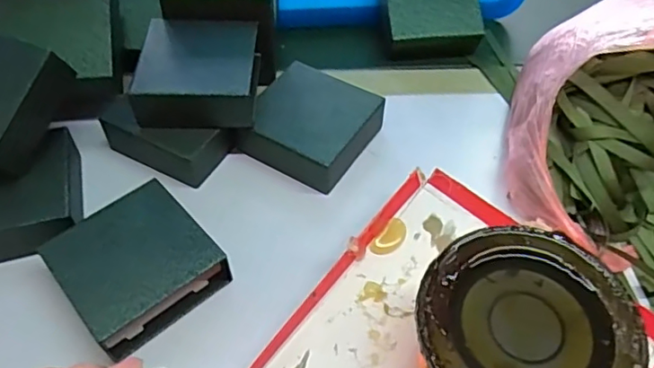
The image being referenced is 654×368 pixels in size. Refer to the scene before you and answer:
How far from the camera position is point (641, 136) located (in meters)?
0.432

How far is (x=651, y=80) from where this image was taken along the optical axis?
1.521 feet

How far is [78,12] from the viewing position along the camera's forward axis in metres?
0.468

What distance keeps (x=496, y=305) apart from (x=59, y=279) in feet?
0.891

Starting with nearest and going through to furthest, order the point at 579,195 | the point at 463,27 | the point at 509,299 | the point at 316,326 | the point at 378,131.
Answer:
1. the point at 509,299
2. the point at 316,326
3. the point at 579,195
4. the point at 378,131
5. the point at 463,27

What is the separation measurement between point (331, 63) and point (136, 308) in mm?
342

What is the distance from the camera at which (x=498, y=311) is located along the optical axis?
0.307 meters

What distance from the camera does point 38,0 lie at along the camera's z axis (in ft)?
1.526

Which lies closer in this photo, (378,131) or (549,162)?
(549,162)

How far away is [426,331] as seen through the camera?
11.49 inches

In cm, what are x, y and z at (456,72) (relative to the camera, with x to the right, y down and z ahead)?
(12.6, -10.9, 54.4)

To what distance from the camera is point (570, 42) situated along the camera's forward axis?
0.467 m

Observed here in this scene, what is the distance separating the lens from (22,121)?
1.290 feet

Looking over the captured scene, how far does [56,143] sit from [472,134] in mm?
351

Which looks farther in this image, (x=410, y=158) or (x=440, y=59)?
(x=440, y=59)

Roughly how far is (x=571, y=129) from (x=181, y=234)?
30.7 centimetres

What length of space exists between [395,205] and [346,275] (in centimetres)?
6.3

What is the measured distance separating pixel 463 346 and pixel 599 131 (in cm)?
23.1

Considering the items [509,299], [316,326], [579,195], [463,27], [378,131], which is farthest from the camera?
[463,27]

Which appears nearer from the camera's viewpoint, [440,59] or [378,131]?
[378,131]

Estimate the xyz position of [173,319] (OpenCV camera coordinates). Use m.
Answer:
(-0.103, 0.092, 0.378)

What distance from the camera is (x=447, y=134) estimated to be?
50.8 cm

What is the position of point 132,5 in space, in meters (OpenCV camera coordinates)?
(-0.186, -0.170, 0.534)
